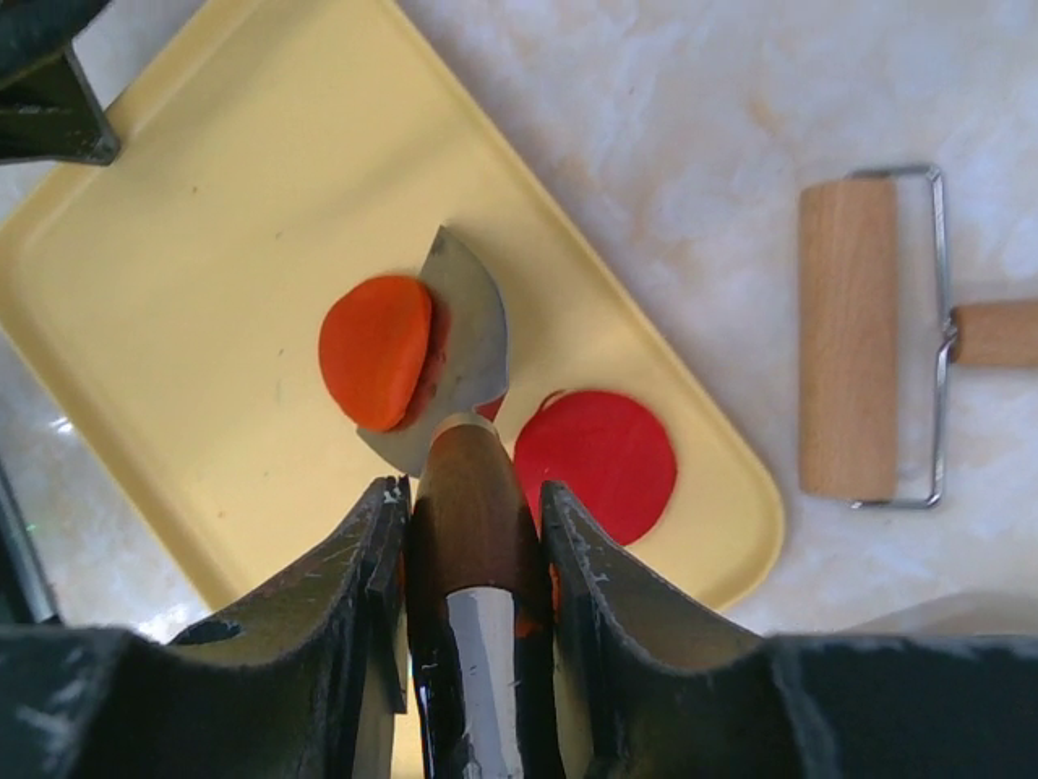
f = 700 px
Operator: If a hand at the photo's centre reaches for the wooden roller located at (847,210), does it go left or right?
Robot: right
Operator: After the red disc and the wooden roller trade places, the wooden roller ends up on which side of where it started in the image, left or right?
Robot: left
